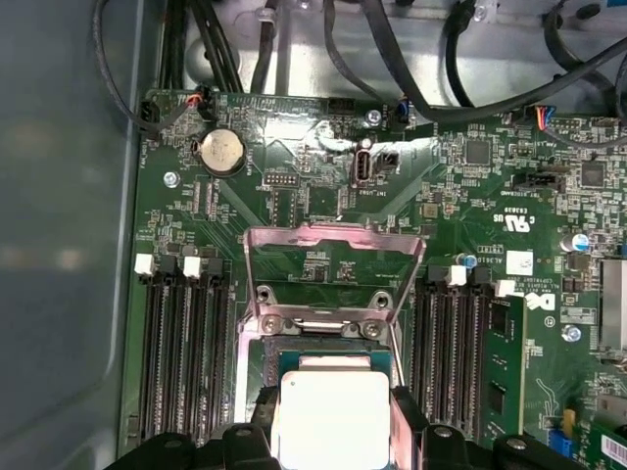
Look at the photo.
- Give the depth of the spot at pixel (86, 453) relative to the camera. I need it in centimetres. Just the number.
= 15.9
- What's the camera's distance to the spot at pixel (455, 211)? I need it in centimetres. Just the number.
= 18.8
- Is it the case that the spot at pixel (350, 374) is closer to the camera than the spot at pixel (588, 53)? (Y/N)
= Y.
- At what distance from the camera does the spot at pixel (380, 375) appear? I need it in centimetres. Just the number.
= 15.0
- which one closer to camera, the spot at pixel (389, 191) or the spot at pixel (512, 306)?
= spot at pixel (512, 306)
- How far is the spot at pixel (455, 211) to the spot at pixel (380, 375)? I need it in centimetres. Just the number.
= 8.8
